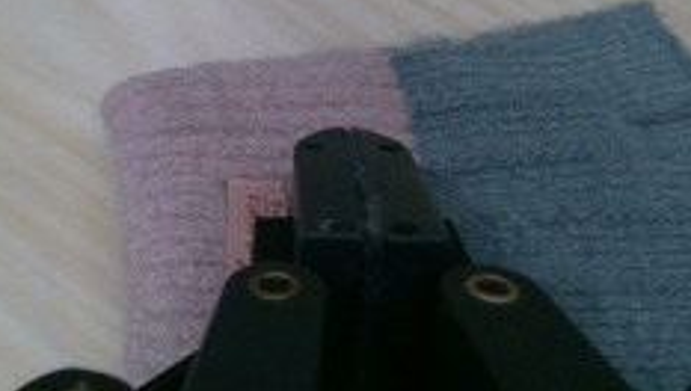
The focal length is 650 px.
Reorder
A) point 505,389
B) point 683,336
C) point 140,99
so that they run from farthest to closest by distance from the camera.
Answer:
point 140,99
point 683,336
point 505,389

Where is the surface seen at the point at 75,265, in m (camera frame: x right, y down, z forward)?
(-0.051, 0.013, 0.118)

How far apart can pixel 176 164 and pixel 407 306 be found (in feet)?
0.15

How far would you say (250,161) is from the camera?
0.339 feet

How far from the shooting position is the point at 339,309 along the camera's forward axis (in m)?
0.08

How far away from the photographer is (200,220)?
0.320ft

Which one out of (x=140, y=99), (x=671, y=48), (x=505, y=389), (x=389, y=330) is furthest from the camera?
(x=671, y=48)

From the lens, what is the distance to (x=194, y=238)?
97 mm

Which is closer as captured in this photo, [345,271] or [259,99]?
[345,271]

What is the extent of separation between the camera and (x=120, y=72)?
0.13 meters

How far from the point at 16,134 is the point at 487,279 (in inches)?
3.88

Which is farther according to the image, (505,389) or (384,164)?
(384,164)

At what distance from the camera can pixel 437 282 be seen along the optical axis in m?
0.08

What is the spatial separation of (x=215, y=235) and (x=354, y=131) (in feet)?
0.09

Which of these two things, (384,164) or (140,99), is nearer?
(384,164)

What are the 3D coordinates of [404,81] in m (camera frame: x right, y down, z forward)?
(0.011, -0.022, 0.121)

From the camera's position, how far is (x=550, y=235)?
4.14 inches

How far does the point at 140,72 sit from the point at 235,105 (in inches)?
1.29

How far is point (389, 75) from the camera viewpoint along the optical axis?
123 mm

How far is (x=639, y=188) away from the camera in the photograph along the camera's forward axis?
111 mm

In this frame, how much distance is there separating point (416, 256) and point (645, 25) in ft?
0.35

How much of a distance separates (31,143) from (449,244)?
0.09 meters

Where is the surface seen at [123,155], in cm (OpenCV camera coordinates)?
(-4.2, -0.8, 11.9)
